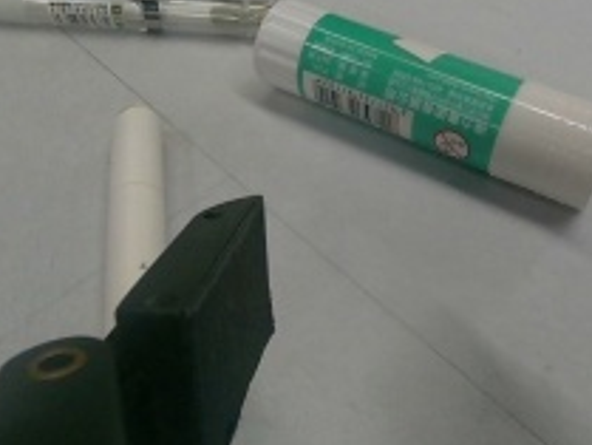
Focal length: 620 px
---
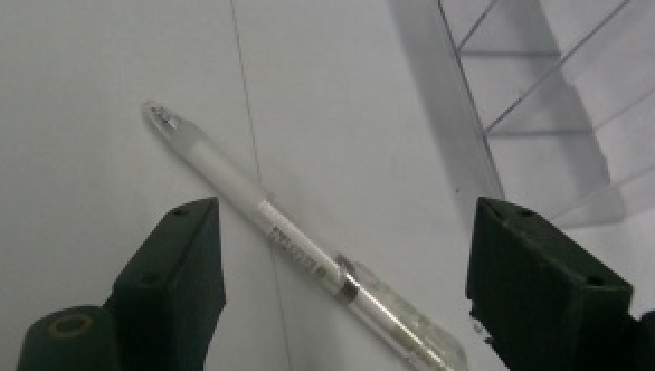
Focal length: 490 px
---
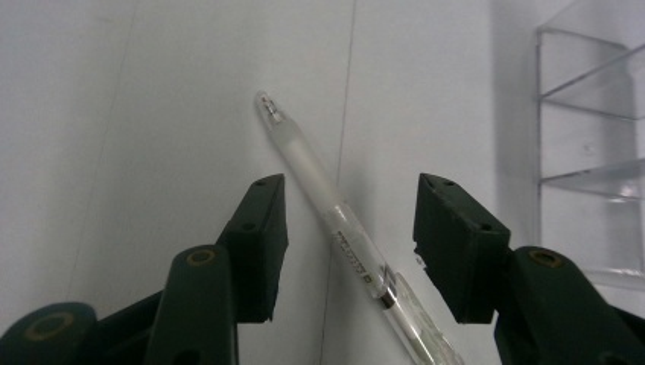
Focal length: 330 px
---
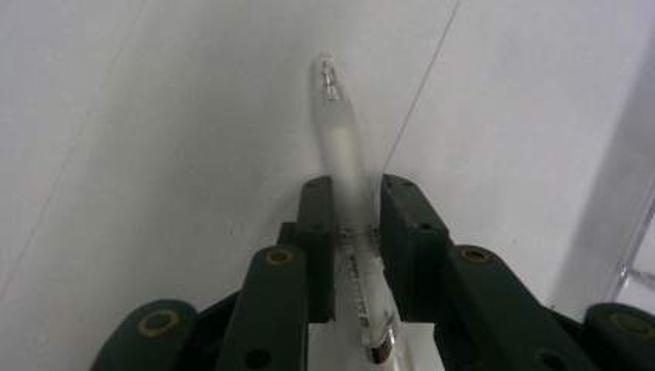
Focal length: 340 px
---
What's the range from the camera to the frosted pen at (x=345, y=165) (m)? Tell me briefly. The camera is 0.090m from the frosted pen at (x=345, y=165).
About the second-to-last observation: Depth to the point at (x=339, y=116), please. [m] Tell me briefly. Approximately 0.144m.
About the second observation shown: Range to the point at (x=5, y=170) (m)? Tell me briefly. 0.151m.
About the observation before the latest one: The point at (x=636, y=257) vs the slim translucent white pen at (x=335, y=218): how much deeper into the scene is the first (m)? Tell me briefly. Just about 0.029m.
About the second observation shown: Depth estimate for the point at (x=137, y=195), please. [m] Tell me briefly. It's roughly 0.159m from the lens.
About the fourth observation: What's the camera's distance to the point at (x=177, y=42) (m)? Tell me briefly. About 0.107m from the camera.
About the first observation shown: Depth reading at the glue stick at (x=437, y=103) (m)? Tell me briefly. That's 0.150m.
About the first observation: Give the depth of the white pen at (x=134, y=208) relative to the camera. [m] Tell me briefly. That's 0.150m.
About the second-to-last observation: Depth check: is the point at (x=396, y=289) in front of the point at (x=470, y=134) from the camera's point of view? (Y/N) Y
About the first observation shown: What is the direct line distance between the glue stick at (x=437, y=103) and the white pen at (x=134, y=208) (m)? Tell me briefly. Around 0.077m, point to point.
